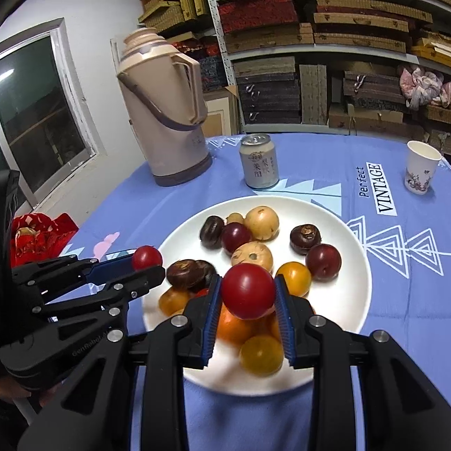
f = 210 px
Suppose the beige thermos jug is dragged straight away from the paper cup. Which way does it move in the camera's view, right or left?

Left

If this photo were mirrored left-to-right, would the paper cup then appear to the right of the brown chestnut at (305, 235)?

No

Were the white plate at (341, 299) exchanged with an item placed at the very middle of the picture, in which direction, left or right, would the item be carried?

Right

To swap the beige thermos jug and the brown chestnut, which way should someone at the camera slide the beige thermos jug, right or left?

Right

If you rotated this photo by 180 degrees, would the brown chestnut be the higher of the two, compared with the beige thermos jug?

Yes

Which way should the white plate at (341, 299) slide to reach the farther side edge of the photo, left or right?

Left

